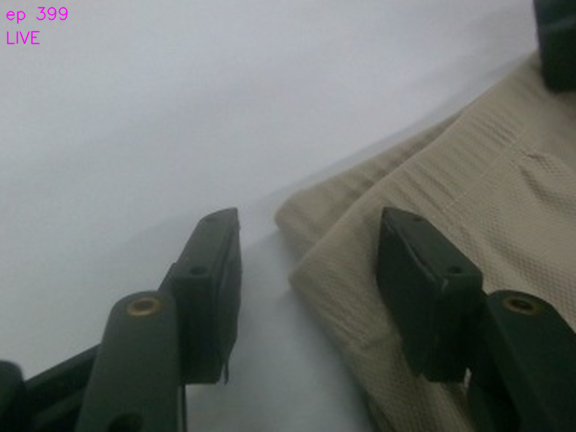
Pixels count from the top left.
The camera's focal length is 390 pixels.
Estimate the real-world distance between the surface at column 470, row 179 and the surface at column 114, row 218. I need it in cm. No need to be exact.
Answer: 11
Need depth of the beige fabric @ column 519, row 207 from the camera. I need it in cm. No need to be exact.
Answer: 12
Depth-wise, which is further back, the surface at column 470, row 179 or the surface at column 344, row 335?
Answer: surface at column 470, row 179
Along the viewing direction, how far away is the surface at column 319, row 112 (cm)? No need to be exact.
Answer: 15
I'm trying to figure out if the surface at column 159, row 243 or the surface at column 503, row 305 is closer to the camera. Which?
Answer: surface at column 503, row 305
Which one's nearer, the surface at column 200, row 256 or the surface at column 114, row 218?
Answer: surface at column 200, row 256
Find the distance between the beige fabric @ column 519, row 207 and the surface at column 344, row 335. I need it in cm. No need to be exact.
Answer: 7
